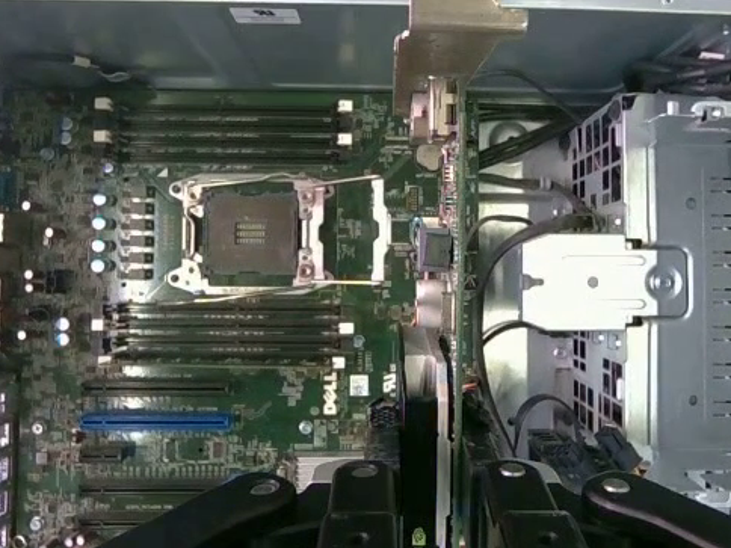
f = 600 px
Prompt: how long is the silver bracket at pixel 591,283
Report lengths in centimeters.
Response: 8.3 centimeters

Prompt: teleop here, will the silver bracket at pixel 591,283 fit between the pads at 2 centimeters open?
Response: No

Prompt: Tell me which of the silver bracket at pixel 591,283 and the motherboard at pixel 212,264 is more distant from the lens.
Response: The motherboard

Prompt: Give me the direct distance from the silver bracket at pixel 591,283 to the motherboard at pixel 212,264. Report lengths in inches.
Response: 8.9 inches

